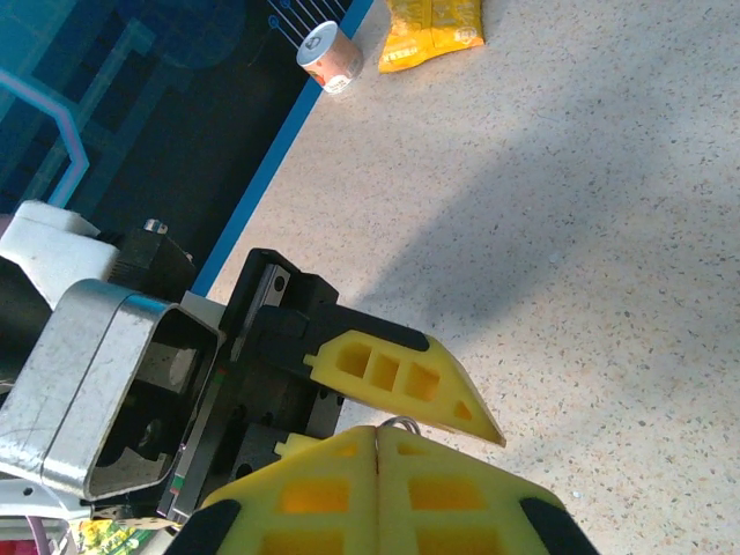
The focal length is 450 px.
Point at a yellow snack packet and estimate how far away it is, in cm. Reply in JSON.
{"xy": [428, 28], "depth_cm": 52.8}
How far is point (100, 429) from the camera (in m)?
0.088
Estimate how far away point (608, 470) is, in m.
0.287
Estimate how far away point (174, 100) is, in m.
0.633
